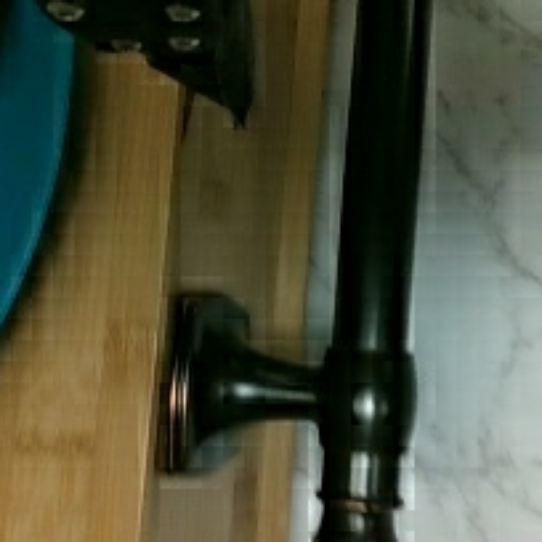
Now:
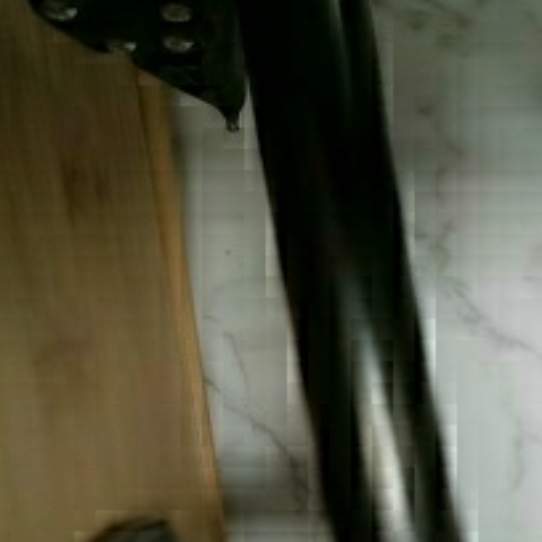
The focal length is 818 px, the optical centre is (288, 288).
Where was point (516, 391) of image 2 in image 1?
[520, 308]
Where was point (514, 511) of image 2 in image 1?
[499, 391]
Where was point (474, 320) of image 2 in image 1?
[503, 252]
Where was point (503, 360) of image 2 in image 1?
[516, 284]
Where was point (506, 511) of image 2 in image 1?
[494, 390]
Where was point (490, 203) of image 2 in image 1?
[531, 173]
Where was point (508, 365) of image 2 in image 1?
[518, 289]
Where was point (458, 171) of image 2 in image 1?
[513, 147]
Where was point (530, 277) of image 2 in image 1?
out of view
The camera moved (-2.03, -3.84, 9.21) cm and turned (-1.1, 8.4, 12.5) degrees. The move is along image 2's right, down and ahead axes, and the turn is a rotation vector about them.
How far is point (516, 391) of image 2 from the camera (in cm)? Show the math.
Match in image 1: (520, 308)
Lens distortion: small
With the camera's turn undone = (520, 308) rotated by (1.1, -8.4, -12.5) degrees = (393, 256)
Parallax in y = 256 - 391 = -135 px
Pixels from centre = 256 - 288 = -32 px
Depth = (focal length * move down - pixels from centre * move ahead) / parallax = (818 * (-3.84) - (-32) * 9.21) / (-135) = (-3141.12 - (-294.72)) / (-135) = -2846.4 / (-135) = 21.1 cm
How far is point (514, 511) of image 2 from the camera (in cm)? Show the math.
Match in image 1: (499, 391)
Lens distortion: small
With the camera's turn undone = (499, 391) rotated by (1.1, -8.4, -12.5) degrees = (390, 339)
Parallax in y = 339 - 511 = -172 px
Pixels from centre = 339 - 288 = 51 px
Depth = (focal length * move down - pixels from centre * move ahead) / parallax = (818 * (-3.84) - 51 * 9.21) / (-172) = (-3141.12 - 469.71) / (-172) = -3610.83 / (-172) = 21.0 cm
